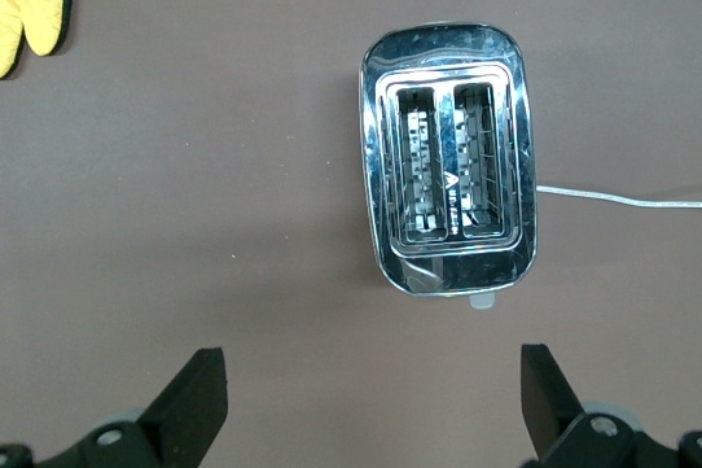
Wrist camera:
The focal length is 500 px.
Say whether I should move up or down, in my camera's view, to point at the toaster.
up
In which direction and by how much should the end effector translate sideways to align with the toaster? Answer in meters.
0.051 to the right
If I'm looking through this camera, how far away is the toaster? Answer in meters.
0.457
